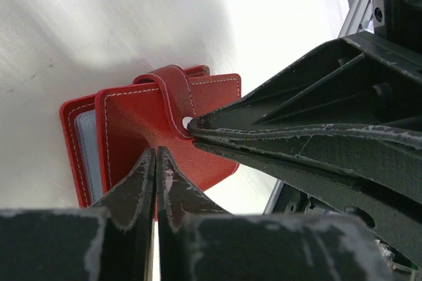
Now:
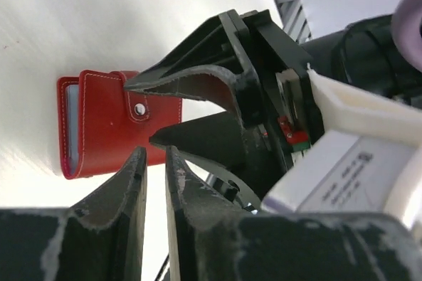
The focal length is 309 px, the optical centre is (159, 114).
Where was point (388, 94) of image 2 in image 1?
out of view
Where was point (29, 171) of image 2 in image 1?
hidden
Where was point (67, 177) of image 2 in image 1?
hidden
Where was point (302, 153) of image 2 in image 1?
out of view
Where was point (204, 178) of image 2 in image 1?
[264, 203]
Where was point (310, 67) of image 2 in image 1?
out of view
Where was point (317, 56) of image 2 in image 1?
moved
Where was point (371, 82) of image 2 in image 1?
out of view
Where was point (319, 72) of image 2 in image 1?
out of view
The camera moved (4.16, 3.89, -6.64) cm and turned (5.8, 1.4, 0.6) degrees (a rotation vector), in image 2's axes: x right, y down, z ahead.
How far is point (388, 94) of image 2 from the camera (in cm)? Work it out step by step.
In image 1: out of view, so can't triangulate
Depth by eye ≈ 13.5 cm
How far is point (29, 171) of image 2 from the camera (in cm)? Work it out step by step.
In image 1: hidden, so can't triangulate
Depth by eye ≈ 20.4 cm
